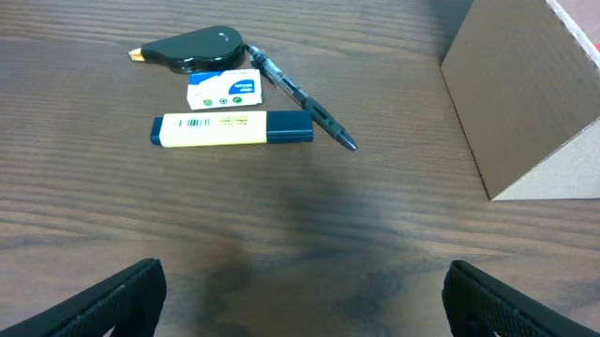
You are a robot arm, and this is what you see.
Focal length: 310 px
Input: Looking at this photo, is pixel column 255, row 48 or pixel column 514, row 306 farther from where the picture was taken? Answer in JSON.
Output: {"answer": "pixel column 255, row 48"}
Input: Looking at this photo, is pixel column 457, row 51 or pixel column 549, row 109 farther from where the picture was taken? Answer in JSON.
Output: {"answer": "pixel column 457, row 51"}
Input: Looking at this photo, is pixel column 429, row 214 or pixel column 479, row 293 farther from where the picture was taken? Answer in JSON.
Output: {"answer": "pixel column 429, row 214"}
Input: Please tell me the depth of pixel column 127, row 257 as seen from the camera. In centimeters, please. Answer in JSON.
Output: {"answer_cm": 18.2}
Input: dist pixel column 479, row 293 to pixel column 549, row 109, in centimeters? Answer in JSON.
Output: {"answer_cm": 13.3}
